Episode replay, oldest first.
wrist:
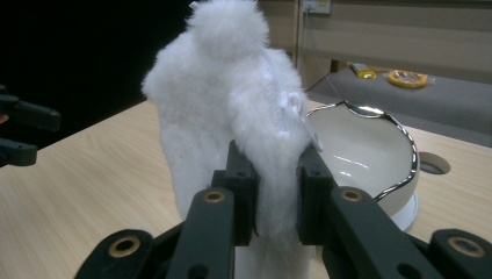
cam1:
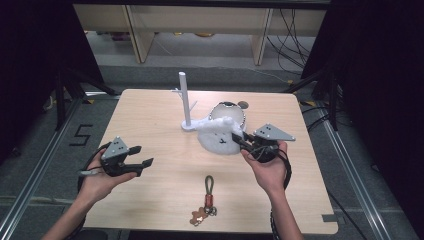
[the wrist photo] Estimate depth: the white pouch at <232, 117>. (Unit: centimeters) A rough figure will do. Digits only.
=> 9
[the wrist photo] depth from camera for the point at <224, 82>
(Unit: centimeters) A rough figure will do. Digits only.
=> 9
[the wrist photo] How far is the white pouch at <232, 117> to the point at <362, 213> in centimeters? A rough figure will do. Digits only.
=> 5
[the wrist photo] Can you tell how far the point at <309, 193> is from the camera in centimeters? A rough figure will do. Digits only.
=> 8
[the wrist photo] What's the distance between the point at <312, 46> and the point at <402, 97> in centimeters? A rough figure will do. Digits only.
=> 76
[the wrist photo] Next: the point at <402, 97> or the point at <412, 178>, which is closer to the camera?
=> point at <412, 178>
